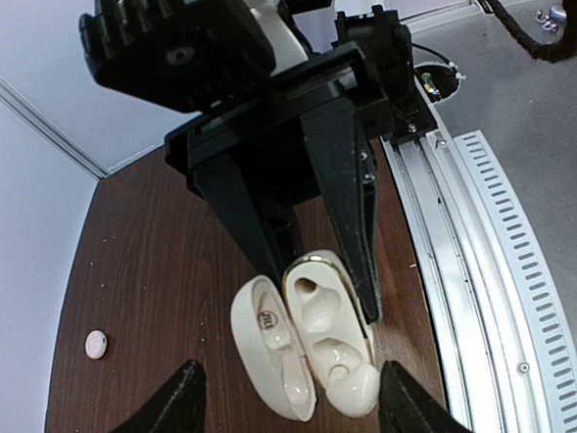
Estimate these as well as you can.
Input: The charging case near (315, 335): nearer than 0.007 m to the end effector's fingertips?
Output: no
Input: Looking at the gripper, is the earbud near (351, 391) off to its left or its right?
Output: right
